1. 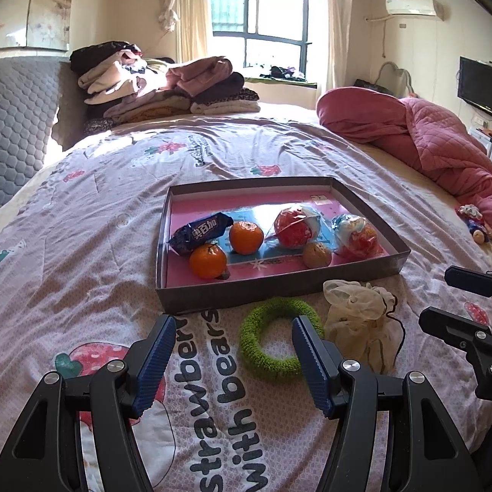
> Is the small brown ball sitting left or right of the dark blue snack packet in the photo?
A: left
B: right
B
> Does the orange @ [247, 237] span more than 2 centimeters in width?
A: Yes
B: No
A
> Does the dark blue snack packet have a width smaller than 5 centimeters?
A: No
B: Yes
B
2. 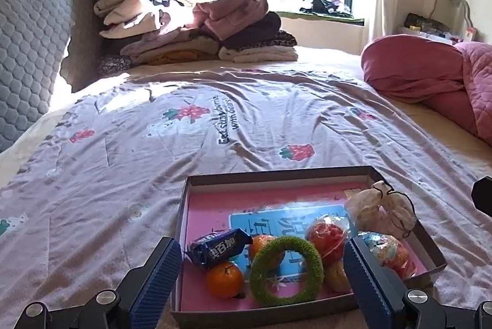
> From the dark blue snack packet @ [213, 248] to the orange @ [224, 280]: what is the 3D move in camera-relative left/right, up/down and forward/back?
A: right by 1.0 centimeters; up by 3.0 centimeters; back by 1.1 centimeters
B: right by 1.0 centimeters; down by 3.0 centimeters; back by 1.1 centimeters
B
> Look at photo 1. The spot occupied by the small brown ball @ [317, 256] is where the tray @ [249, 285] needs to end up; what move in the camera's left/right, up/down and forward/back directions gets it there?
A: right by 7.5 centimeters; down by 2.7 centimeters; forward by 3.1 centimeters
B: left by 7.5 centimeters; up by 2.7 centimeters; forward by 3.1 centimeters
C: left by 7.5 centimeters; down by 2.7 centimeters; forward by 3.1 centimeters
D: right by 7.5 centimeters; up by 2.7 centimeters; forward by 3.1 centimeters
D
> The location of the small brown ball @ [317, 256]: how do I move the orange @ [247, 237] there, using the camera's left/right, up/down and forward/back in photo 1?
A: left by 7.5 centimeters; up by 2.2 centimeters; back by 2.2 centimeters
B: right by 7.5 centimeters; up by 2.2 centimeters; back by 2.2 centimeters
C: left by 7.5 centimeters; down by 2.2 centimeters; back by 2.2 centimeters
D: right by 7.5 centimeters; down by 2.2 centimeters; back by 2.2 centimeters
D
